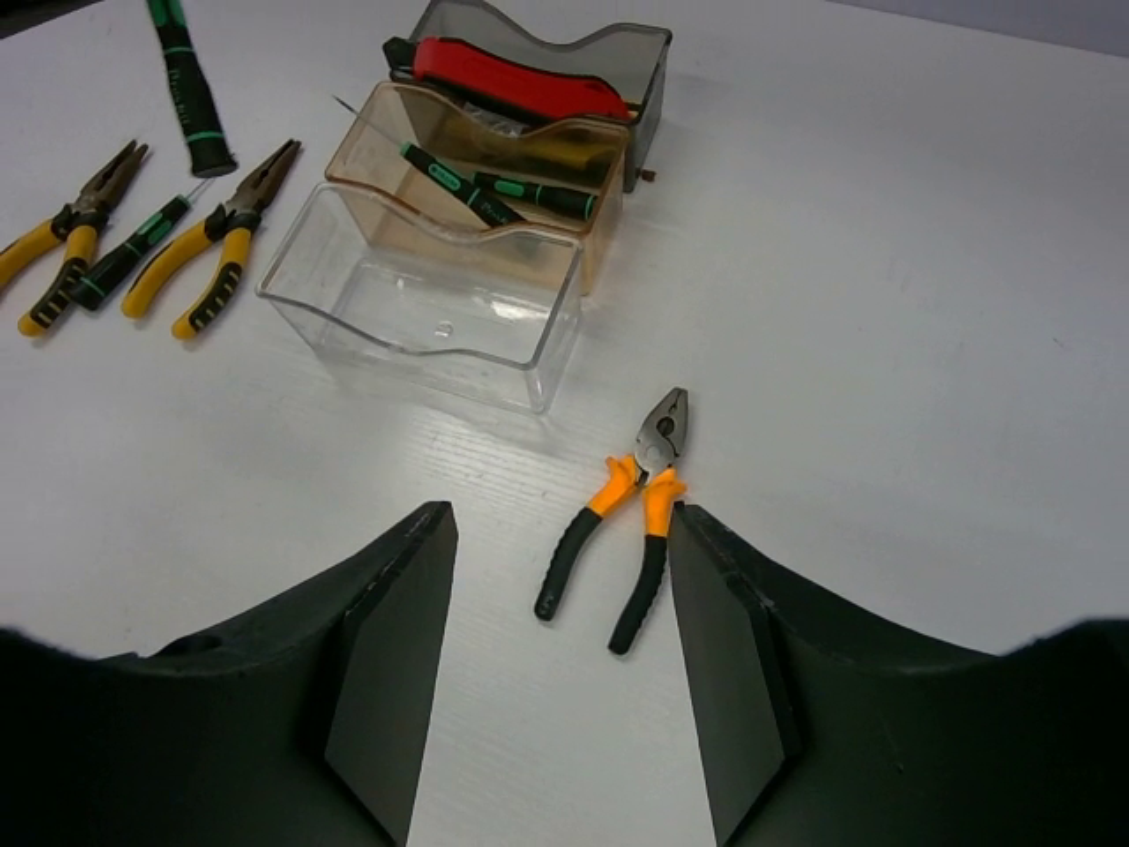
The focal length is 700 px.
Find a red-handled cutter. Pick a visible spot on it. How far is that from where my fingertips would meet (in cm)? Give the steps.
Where the fingertips would meet: pixel (558, 518), depth: about 14.9 cm
Red-handled cutter: pixel (514, 74), depth: about 42.7 cm
Forward = object depth - fingertip depth = 42.7 - 14.9 = 27.8 cm
Right of the fingertips: about -2.7 cm
Down from the fingertips: about -23.4 cm
Distance = sqrt(forward^2 + right^2 + down^2) = sqrt(27.8^2 + (-2.7)^2 + (-23.4)^2) = 36.4 cm
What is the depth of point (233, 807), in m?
0.059
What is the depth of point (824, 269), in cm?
41.6
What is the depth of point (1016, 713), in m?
0.039
